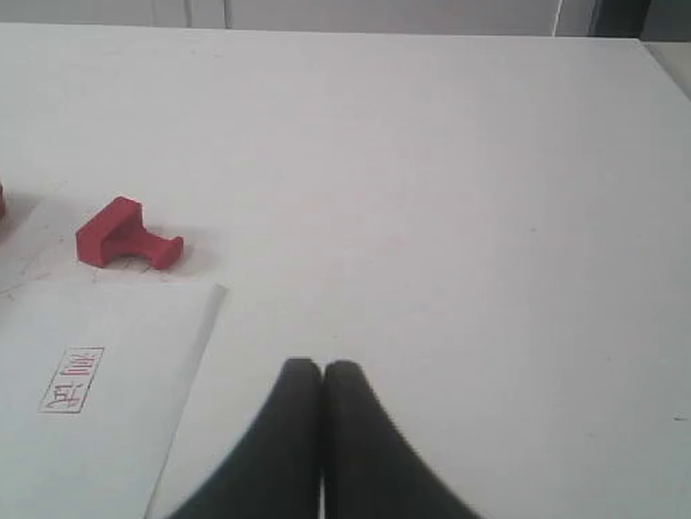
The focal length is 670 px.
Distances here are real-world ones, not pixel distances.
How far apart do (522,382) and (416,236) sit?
119 millimetres

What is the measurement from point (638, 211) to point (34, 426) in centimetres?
36.6

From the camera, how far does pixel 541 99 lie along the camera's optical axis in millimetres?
559

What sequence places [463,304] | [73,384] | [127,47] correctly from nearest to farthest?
[73,384]
[463,304]
[127,47]

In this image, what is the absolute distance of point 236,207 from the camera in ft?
1.417

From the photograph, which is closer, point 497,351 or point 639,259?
point 497,351

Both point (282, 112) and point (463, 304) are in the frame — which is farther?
point (282, 112)

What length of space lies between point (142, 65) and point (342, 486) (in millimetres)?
588

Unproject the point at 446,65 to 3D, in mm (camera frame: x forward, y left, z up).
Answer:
(610, -92, 176)

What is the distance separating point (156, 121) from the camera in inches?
20.38

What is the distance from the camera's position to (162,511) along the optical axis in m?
0.271

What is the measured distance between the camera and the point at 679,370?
1.103 ft

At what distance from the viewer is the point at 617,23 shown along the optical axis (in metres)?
0.878

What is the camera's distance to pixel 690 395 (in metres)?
0.324

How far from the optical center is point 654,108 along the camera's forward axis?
549 mm

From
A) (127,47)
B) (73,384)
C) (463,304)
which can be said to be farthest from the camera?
(127,47)

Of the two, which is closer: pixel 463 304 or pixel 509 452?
pixel 509 452

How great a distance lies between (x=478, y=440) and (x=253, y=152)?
0.271 m

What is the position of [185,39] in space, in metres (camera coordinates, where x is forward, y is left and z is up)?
(0.649, 0.157, 0.216)

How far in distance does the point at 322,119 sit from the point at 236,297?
209mm

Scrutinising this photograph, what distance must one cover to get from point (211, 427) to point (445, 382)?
111 mm

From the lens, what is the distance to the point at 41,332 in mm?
342

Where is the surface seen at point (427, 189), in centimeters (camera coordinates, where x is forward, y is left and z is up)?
(45.2, -5.5, 4.7)
